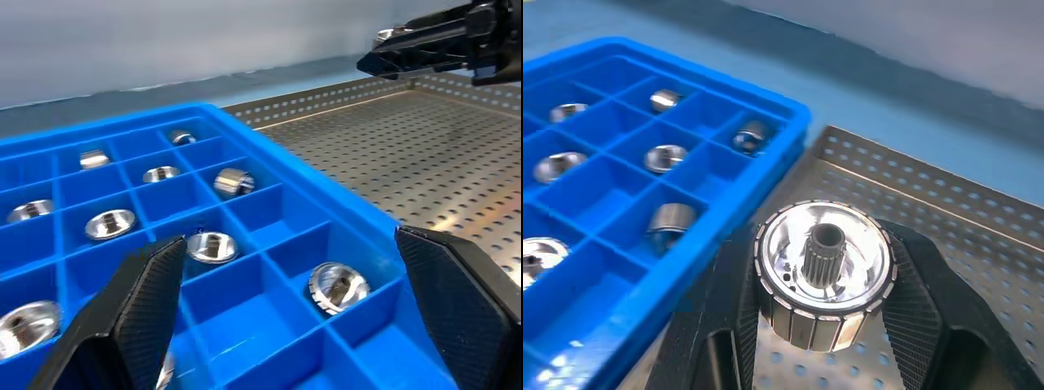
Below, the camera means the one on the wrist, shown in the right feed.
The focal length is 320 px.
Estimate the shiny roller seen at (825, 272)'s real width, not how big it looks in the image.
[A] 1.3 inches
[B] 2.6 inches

[A] 1.3 inches

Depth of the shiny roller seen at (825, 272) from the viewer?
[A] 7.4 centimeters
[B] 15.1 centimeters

[A] 7.4 centimeters

